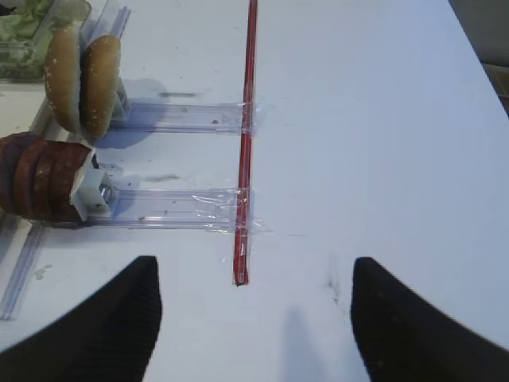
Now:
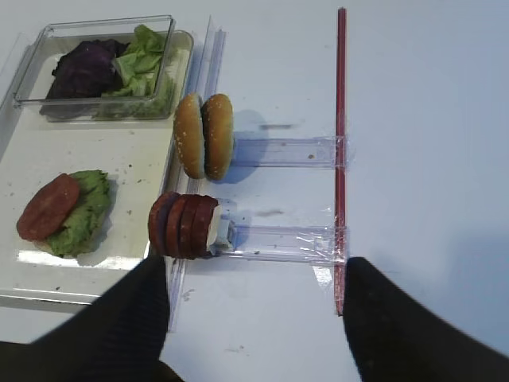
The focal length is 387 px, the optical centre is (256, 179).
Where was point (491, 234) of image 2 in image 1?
[403, 194]
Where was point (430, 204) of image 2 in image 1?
[340, 167]
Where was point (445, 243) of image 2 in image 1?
[357, 204]
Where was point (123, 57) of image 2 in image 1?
[4, 17]
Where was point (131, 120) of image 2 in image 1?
[4, 82]
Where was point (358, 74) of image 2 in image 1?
[268, 53]
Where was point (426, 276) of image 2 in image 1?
[337, 238]
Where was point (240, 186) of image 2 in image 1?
[129, 151]
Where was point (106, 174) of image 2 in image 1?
out of view
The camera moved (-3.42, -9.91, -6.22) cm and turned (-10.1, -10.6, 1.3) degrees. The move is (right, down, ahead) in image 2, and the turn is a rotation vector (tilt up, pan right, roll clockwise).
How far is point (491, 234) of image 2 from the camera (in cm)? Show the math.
In image 1: (403, 194)
Lens distortion: small
Without the rotation = (403, 194) rotated by (10.1, 10.6, -1.3) degrees = (494, 119)
Shift in y = 119 - 234 = -115 px
Pixels from centre = 119 - 179 = -60 px
Depth = (focal length * move down - pixels from centre * move ahead) / shift = (387 * (-9.91) - (-60) * (-6.22)) / (-115) = (-3835.17 - 373.2) / (-115) = -4208.37 / (-115) = 36.6 cm
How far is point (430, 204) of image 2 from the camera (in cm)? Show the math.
In image 1: (340, 167)
Lens distortion: small
Without the rotation = (340, 167) rotated by (10.1, 10.6, -1.3) degrees = (421, 92)
Shift in y = 92 - 204 = -112 px
Pixels from centre = 92 - 179 = -87 px
Depth = (focal length * move down - pixels from centre * move ahead) / shift = (387 * (-9.91) - (-87) * (-6.22)) / (-112) = (-3835.17 - 541.14) / (-112) = -4376.31 / (-112) = 39.1 cm
